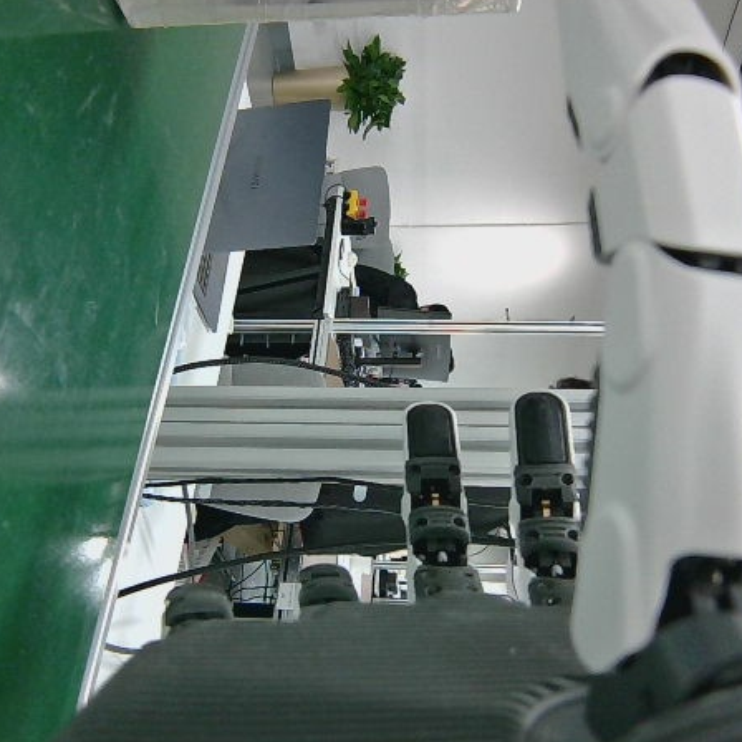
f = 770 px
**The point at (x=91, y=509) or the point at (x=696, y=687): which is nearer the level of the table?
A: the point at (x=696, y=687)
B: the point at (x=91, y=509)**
B

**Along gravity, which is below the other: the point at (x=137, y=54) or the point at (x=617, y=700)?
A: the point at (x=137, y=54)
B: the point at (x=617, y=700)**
A

